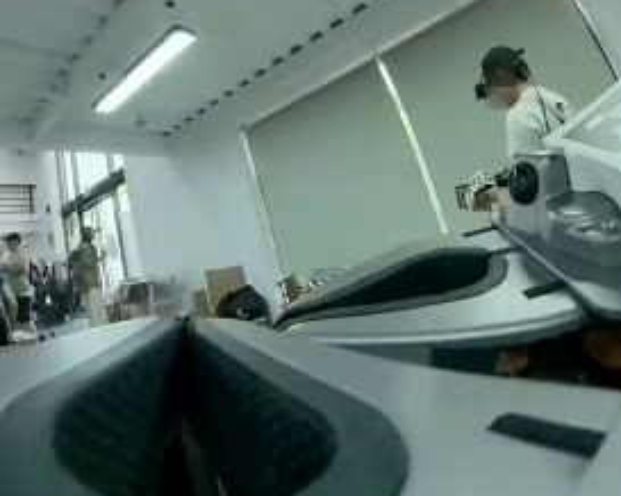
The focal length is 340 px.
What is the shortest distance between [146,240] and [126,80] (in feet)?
9.355

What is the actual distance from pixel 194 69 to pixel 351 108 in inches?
67.28

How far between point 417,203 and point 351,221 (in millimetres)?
697

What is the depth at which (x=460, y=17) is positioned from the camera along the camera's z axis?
2.919 metres

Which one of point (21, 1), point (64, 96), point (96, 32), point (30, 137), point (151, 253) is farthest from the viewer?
point (151, 253)

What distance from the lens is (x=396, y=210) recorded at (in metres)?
3.665

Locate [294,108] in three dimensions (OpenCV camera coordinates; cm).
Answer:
(-11.9, -155.6, 373.6)

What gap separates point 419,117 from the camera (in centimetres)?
335.8

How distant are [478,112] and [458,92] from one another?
0.269 metres

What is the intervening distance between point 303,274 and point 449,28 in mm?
2968

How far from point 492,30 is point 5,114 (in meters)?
5.096

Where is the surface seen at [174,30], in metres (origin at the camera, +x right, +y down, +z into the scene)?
(-0.862, -1.482, 1.910)

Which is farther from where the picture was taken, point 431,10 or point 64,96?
point 431,10

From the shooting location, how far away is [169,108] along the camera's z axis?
3606mm

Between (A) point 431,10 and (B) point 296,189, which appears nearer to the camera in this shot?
(A) point 431,10

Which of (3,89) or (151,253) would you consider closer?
(3,89)

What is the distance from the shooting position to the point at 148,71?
2.220 m

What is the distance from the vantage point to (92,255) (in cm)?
370.5

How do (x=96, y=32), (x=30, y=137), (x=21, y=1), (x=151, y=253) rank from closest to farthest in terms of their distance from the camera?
(x=21, y=1) < (x=96, y=32) < (x=30, y=137) < (x=151, y=253)

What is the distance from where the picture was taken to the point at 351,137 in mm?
3642

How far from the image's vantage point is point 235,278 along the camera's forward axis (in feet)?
14.220

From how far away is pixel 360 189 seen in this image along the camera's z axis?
373.8 cm

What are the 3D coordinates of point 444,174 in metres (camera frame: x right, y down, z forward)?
(1.314, -0.657, 3.414)
